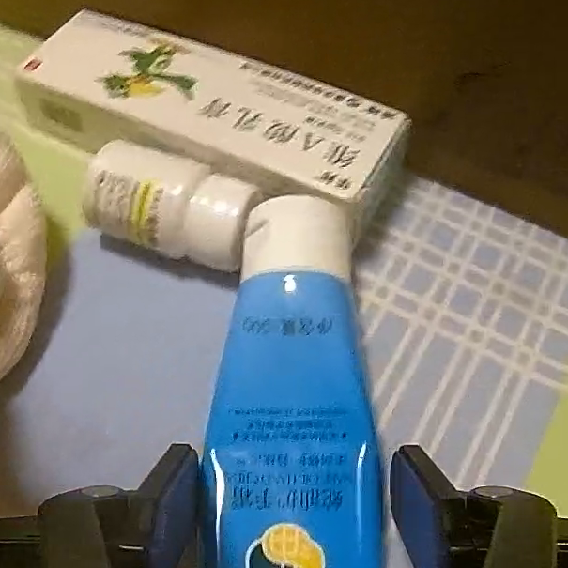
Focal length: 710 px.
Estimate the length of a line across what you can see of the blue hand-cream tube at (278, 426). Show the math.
Real size ≈ 3.4 cm
Endpoints: (207, 424), (374, 429)
Apparent size = sqrt((374 - 207)^2 + (429 - 424)^2) = 167 px
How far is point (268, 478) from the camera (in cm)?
13.4
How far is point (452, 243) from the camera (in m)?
0.207
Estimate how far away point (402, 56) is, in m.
0.183
